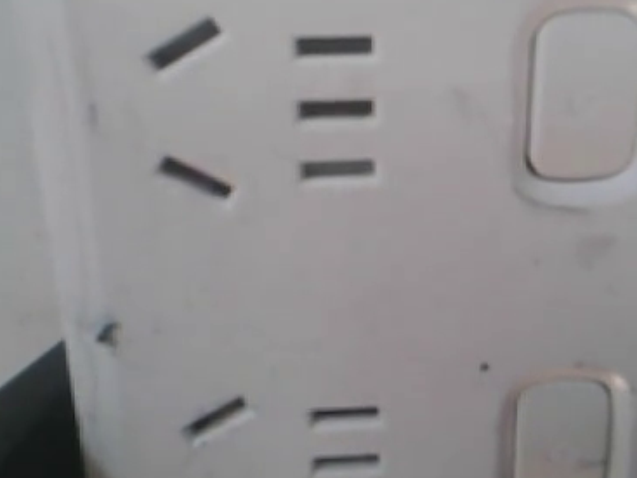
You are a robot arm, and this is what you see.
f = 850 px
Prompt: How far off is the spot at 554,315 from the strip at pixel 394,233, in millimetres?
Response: approximately 17 millimetres

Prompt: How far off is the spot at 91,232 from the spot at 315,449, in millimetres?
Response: approximately 30 millimetres

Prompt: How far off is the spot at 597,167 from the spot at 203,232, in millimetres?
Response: approximately 36 millimetres

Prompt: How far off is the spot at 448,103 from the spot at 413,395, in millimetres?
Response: approximately 28 millimetres

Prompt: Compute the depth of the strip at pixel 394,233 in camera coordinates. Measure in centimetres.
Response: approximately 7.7 centimetres

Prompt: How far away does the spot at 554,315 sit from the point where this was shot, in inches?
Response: approximately 3.1 inches

